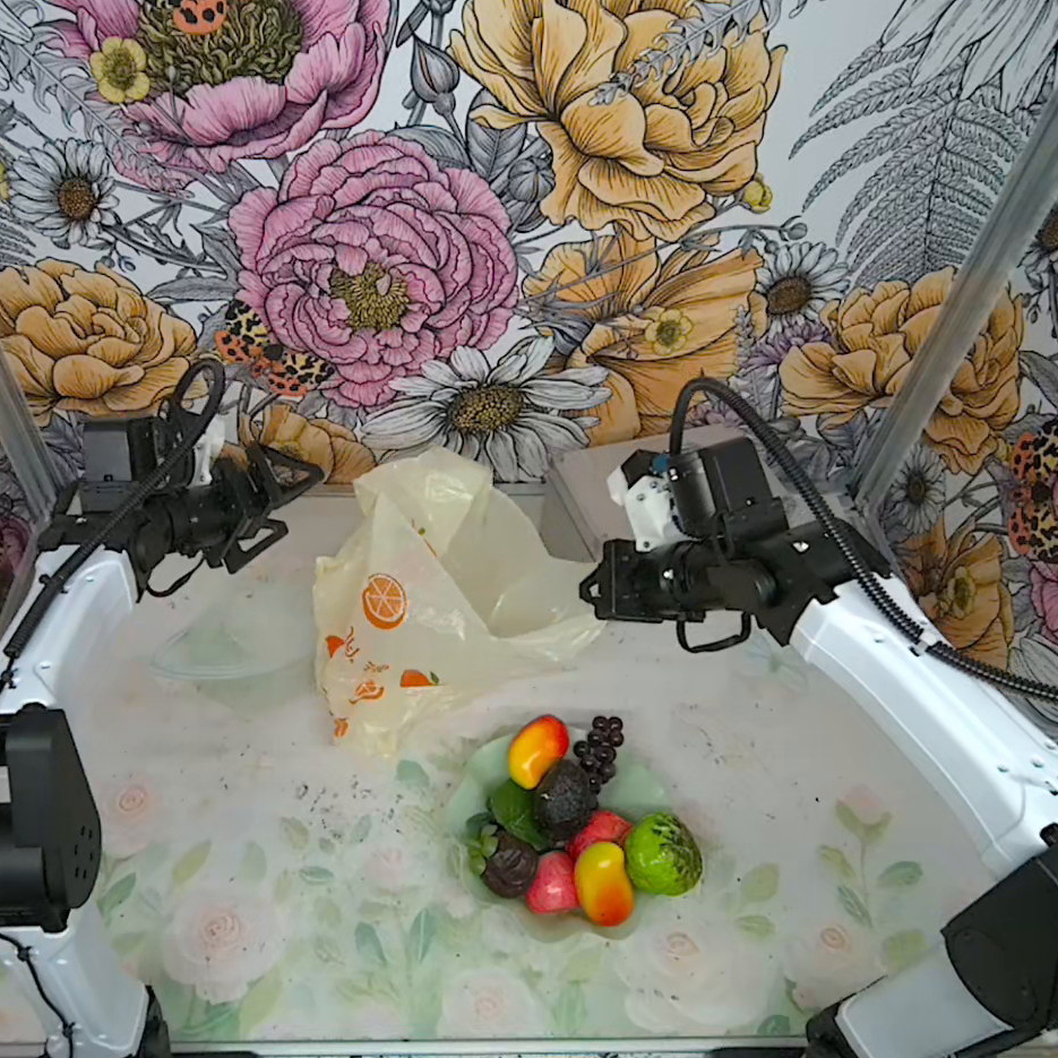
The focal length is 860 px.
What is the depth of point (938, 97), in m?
0.888
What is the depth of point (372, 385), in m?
1.151
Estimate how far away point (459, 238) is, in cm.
99.8
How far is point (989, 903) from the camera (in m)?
0.462
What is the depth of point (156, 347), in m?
1.109
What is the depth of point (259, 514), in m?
0.780
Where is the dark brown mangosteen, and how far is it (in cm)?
(510, 869), 80.8 cm
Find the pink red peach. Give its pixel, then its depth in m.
(552, 889), 0.814 m
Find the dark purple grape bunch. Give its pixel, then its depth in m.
(596, 753), 0.905 m
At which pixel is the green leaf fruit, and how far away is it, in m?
(514, 807), 0.864 m
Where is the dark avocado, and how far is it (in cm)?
(568, 794), 83.0 cm
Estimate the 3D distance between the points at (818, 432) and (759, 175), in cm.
41.6
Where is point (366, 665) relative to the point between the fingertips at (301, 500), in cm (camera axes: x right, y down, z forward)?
6.5, 17.0, 1.5
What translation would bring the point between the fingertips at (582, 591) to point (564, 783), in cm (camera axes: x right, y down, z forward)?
-1.4, 18.7, 1.7
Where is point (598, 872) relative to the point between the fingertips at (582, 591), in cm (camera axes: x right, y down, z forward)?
0.9, 25.8, -3.0
